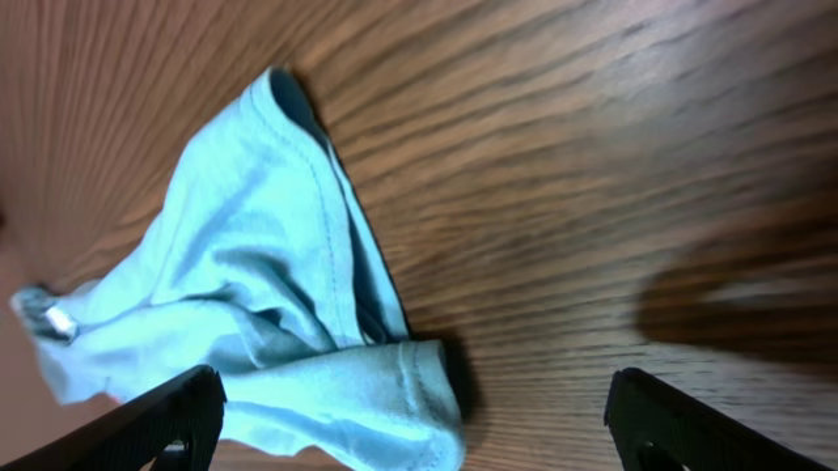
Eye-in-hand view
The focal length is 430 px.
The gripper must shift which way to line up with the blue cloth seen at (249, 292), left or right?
left
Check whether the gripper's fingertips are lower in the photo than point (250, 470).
no
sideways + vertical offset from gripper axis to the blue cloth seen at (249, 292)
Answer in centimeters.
7.2 cm left and 2.9 cm down
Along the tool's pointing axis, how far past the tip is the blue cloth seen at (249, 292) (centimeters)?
8.5 cm
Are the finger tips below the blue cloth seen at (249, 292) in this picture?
yes
